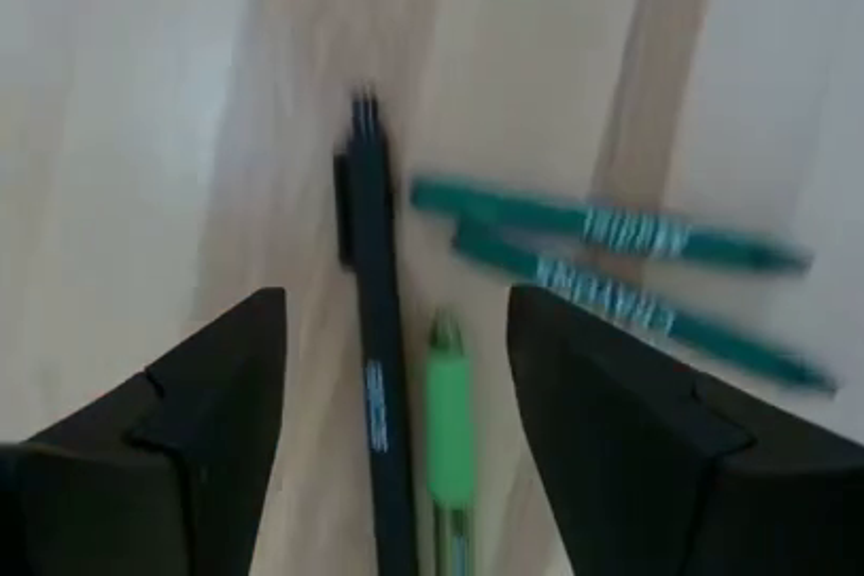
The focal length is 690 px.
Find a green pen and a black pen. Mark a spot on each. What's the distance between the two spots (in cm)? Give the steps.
Green pen: at (633, 232), depth ≈ 15.3 cm
Black pen: at (364, 185), depth ≈ 16.2 cm
Offset across the image ≈ 6.1 cm
Depth offset = 16.2 − 15.3 = 0.9 cm
Straight-line distance = √(offset across the image² + depth offset²) = √(6.1² + 0.9²) = 6.2 cm
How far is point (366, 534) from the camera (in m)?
0.172
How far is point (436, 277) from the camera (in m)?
0.167
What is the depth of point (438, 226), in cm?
16.6
